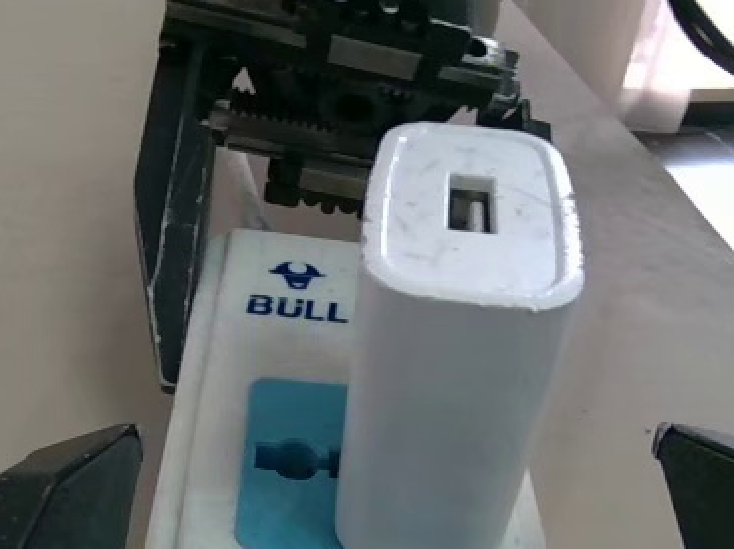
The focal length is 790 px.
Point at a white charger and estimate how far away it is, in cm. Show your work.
Pixel: (461, 341)
Edges: (353, 342), (556, 360)
Span in pixels = sqrt((556 - 353)^2 + (360 - 342)^2) = 204 px
Physical span: about 2.2 cm
Depth = focal length * physical span / span in pixels = 790 * 2.2 / 204 = 8.5 cm
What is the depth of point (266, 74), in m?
0.176
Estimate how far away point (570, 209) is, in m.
0.091
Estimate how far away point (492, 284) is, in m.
0.080
